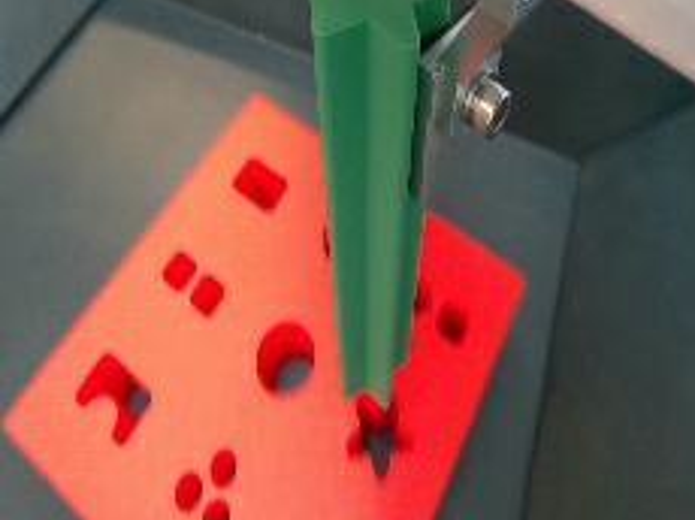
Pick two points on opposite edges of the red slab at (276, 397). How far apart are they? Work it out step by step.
Physical size: about 23.0 cm
Opposite edges: (109, 280), (436, 509)
Apparent size = sqrt((436 - 109)^2 + (509 - 280)^2) = 399 px
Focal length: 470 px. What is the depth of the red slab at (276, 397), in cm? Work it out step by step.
Depth = focal length * physical size / apparent size = 470 * 23.0 / 399 = 27.1 cm
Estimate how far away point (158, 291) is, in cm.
30.3
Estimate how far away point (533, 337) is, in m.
0.346
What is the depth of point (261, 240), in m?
0.318
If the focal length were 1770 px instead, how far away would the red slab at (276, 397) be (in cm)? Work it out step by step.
Depth = focal length * physical size / apparent size = 1770 * 23.0 / 399 = 102.0 cm
